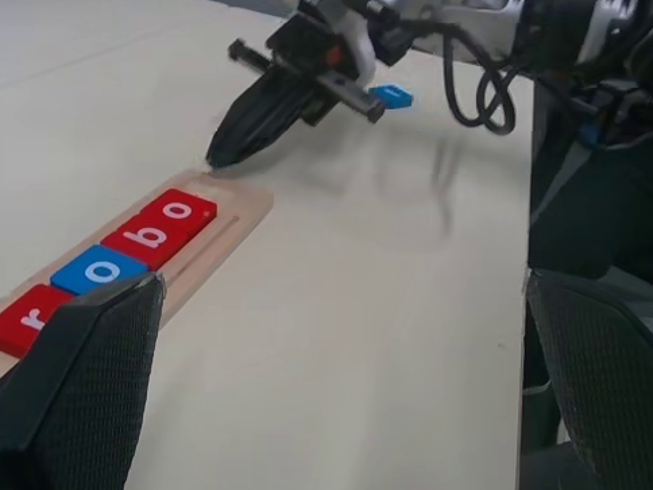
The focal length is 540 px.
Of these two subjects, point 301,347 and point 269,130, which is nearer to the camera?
point 301,347

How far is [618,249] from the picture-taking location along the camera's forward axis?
87.0 centimetres

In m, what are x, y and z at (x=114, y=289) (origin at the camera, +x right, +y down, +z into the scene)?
(-0.035, 0.008, 0.087)

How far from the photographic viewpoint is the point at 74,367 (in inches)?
2.54

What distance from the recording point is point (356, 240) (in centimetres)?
28.1

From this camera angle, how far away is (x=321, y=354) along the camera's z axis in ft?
0.69

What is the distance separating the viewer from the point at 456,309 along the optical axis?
0.25 metres

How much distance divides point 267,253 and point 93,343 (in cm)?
19.0

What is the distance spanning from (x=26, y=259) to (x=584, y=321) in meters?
0.22

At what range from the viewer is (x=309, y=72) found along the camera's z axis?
30.9 centimetres

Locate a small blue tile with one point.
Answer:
(391, 95)

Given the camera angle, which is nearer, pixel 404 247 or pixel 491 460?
pixel 491 460

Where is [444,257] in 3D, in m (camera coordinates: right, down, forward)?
(0.062, 0.007, 0.281)

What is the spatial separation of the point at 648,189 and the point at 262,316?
2.690ft

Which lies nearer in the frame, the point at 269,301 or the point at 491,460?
the point at 491,460

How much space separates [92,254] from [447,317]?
0.16m

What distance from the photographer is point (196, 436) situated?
171 mm

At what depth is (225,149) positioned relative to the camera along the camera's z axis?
30.3 cm
